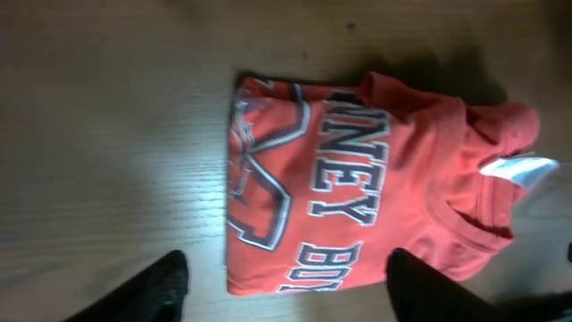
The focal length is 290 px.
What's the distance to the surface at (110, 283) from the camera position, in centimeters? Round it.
It's roughly 24 centimeters from the lens.
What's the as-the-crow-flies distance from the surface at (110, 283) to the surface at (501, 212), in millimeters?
Best guess: 332 millimeters.
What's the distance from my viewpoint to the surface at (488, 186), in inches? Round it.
Looks like 9 inches.
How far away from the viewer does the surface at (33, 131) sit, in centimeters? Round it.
Approximately 18 centimeters.
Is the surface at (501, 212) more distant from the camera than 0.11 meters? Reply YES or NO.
YES
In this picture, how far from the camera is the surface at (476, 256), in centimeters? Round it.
Depth: 25 centimeters.
